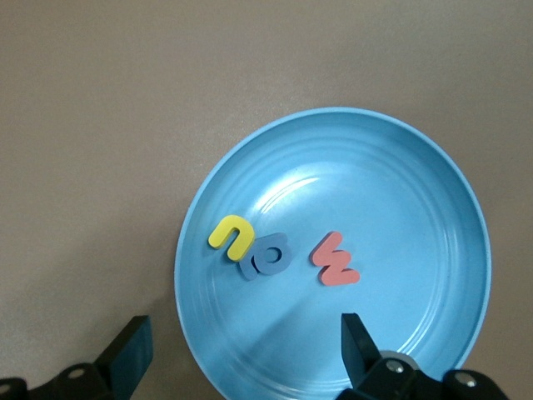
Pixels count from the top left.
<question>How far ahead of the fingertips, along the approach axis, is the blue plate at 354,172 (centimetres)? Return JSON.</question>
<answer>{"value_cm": 5.7}</answer>
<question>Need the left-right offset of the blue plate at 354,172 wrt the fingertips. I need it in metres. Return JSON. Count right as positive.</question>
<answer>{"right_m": 0.068}</answer>
